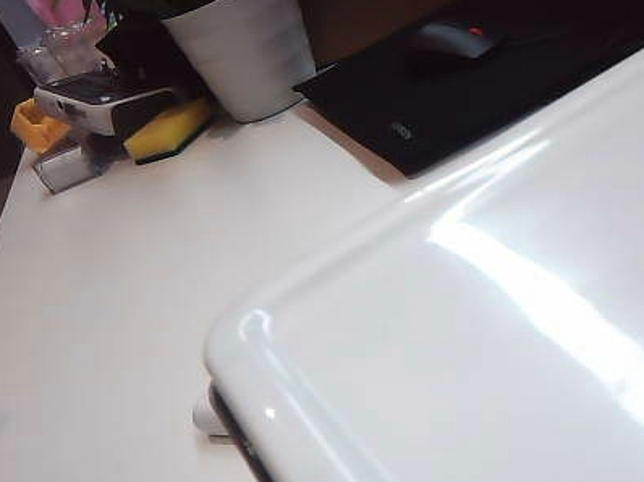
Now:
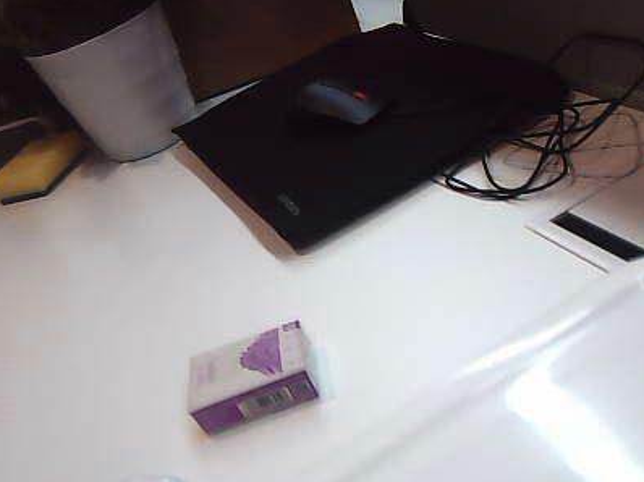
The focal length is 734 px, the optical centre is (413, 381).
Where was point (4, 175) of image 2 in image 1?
[139, 137]
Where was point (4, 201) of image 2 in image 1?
[138, 161]
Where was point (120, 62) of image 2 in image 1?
[247, 21]
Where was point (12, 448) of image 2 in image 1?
[135, 351]
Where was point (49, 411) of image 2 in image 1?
[170, 321]
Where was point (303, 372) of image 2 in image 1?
hidden
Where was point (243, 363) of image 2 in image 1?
hidden
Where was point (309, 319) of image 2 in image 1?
hidden
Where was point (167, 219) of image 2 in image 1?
[285, 162]
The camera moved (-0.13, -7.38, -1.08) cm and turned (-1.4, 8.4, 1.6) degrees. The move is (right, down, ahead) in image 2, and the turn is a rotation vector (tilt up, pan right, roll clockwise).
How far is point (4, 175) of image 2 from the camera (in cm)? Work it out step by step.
Match in image 1: (139, 137)
Lens distortion: small
With the camera's turn undone = (139, 137) rotated by (1.4, -8.4, -1.6) degrees = (-3, 109)
Parallax in y = 109 - 175 = -66 px
Pixels from centre = 109 - 381 = -272 px
Depth = (focal length × move down - pixels from centre × move ahead) / parallax = (734 × (-7.38) - (-272) × (-1.08)) / (-66) = (-5416.92 - 293.76) / (-66) = -5710.68 / (-66) = 86.5 cm
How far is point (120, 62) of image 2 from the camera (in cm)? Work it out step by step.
Match in image 1: (247, 21)
Lens distortion: small
With the camera's turn undone = (247, 21) rotated by (1.4, -8.4, -1.6) degrees = (115, -13)
Parallax in y = -13 - 62 = -75 px
Pixels from centre = -13 - 381 = -394 px
Depth = (focal length × move down - pixels from centre × move ahead) / parallax = (734 × (-7.38) - (-394) × (-1.08)) / (-75) = (-5416.92 - 425.52) / (-75) = -5842.44 / (-75) = 77.9 cm
